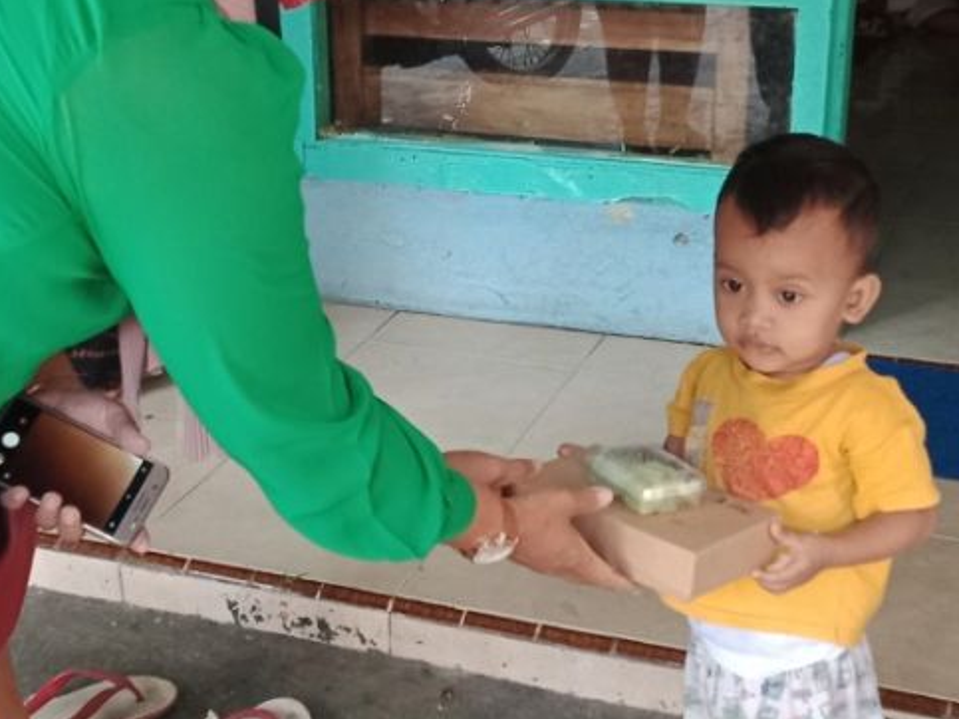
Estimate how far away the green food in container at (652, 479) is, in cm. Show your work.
Edges: (591, 479), (705, 480)
Real size ≈ 12.1 cm
Size in pixels = sqrt((705 - 591)^2 + (480 - 479)^2) = 114 px
Focal length ≈ 1550 px
Depth = focal length * real size / size in pixels = 1550 * 12.1 / 114 = 164.5 cm
